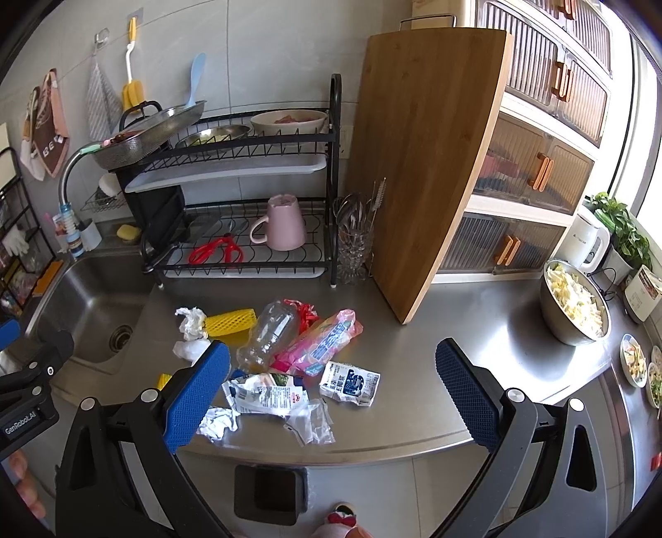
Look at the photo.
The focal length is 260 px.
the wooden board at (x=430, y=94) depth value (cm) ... 27.6
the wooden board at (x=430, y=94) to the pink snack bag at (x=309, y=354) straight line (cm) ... 42.4
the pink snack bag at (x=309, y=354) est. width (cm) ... 5.8
